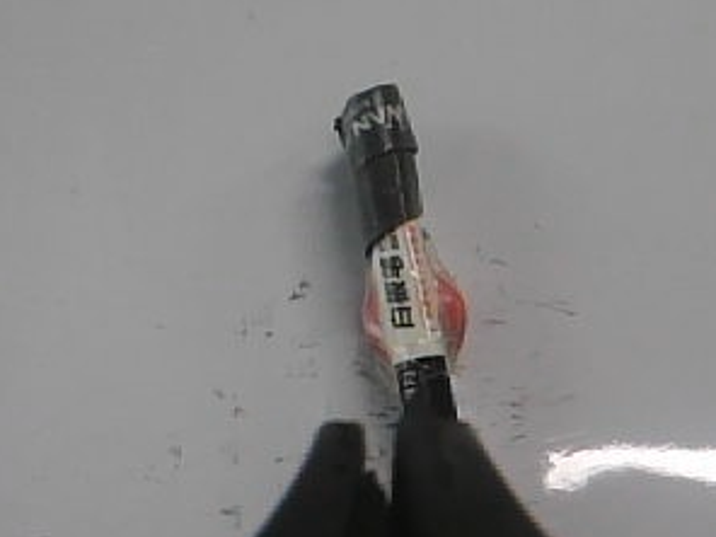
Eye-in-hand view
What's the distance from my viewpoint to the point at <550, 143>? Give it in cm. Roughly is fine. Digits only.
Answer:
35
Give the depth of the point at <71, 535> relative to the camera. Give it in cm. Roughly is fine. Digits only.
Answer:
34
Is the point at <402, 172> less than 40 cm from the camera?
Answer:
Yep
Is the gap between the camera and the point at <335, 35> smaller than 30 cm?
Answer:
Nope
